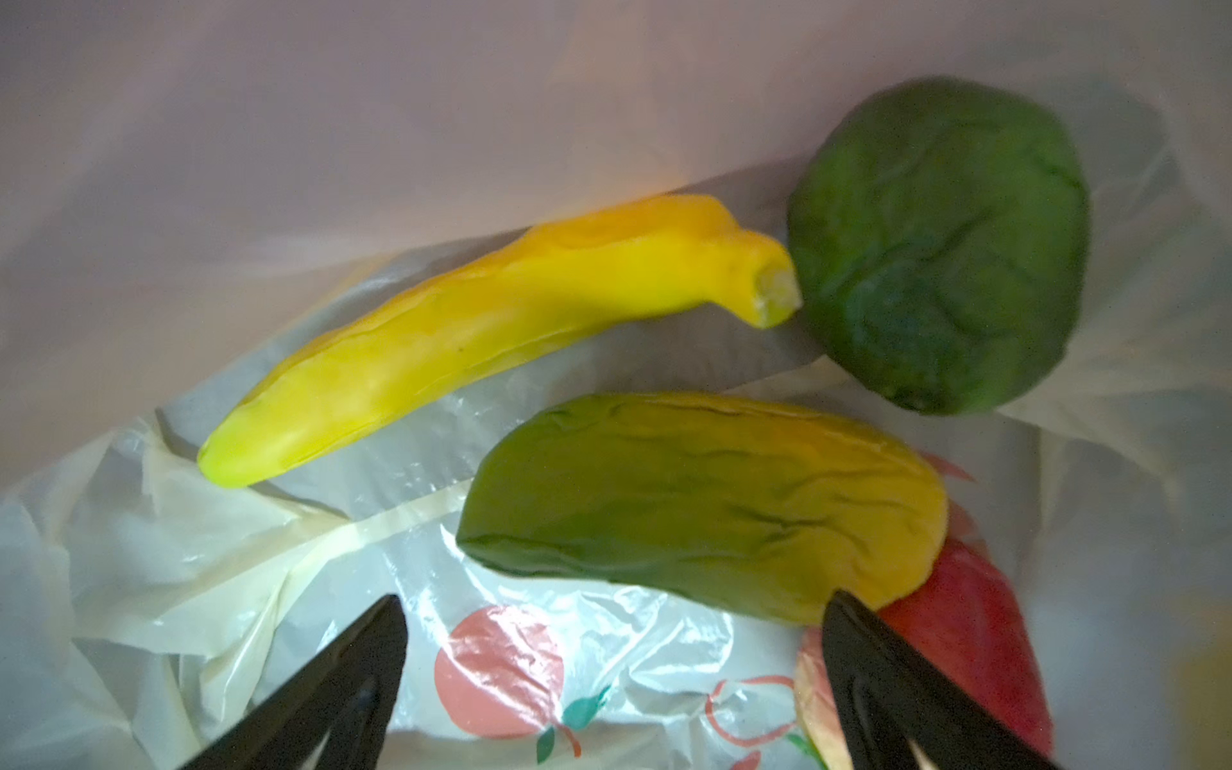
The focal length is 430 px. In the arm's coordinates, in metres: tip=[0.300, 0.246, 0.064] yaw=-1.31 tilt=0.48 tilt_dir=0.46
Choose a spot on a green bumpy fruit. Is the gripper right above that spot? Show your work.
Green bumpy fruit: at (738, 504)
Spot straight below the gripper: (609, 589)
Error right in the picture ≈ 0.032 m
Error up in the picture ≈ 0.019 m
Picture right, in the arm's axes = (cos(yaw), sin(yaw)) = (cos(-1.31), sin(-1.31)) = (0.258, -0.966)
Picture up, in the arm's axes = (-sin(yaw), cos(yaw)) = (0.966, 0.258)
Move = error right × picture right + error up × picture up = 0.032 × (0.258, -0.966) + 0.019 × (0.966, 0.258) = (0.027, -0.026) m
Target = tip + move = (0.300, 0.246) + (0.027, -0.026) = (0.327, 0.220) m
Length of the move = √(0.027² + (-0.026)²) = 0.037 m
Lined up (within 0.02 m)? 0.037 ≥ 0.02, so no
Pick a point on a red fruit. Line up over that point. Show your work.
Red fruit: at (960, 618)
Spot straight below the gripper: (609, 589)
Error right in the picture ≈ 0.088 m
Error up in the picture ≈ -0.008 m
Picture right, in the arm's axes = (cos(yaw), sin(yaw)) = (cos(-1.31), sin(-1.31)) = (0.258, -0.966)
Picture up, in the arm's axes = (-sin(yaw), cos(yaw)) = (0.966, 0.258)
Move = error right × picture right + error up × picture up = 0.088 × (0.258, -0.966) + (-0.008) × (0.966, 0.258) = (0.015, -0.087) m
Target = tip + move = (0.300, 0.246) + (0.015, -0.087) = (0.315, 0.159) m
Length of the move = √(0.015² + (-0.087)²) = 0.088 m
Lined up to begin with (within 0.02 m)? 0.088 ≥ 0.02, so no
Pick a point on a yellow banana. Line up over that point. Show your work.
Yellow banana: at (652, 258)
Spot straight below the gripper: (609, 589)
Error right in the picture ≈ 0.010 m
Error up in the picture ≈ 0.078 m
Picture right, in the arm's axes = (cos(yaw), sin(yaw)) = (cos(-1.31), sin(-1.31)) = (0.258, -0.966)
Picture up, in the arm's axes = (-sin(yaw), cos(yaw)) = (0.966, 0.258)
Move = error right × picture right + error up × picture up = 0.010 × (0.258, -0.966) + 0.078 × (0.966, 0.258) = (0.078, 0.010) m
Target = tip + move = (0.300, 0.246) + (0.078, 0.010) = (0.378, 0.256) m
Length of the move = √(0.078² + 0.010²) = 0.079 m
Lined up to begin with (within 0.02 m)? 0.079 ≥ 0.02, so no
